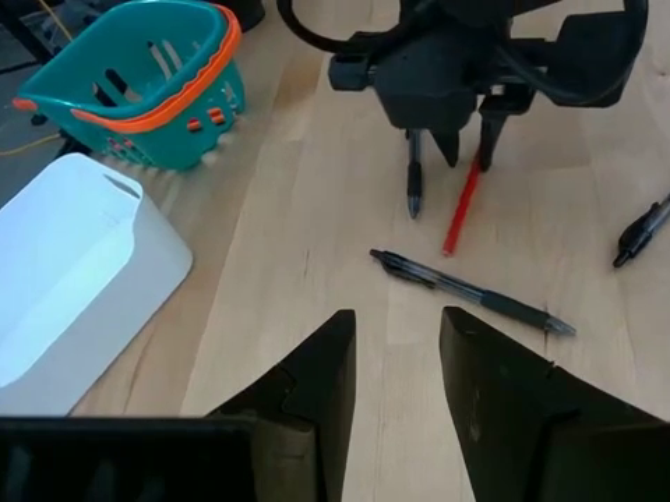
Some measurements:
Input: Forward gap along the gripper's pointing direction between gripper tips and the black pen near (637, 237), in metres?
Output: About 0.166m.
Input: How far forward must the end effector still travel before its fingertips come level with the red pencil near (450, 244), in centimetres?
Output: About 20.3cm.
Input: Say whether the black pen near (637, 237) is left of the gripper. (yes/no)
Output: No.
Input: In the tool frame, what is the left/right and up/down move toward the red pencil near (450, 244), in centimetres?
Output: Right 6.1cm, down 4.5cm.
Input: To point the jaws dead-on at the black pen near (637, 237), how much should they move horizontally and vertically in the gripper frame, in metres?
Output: Right 0.166m, down 0.028m.
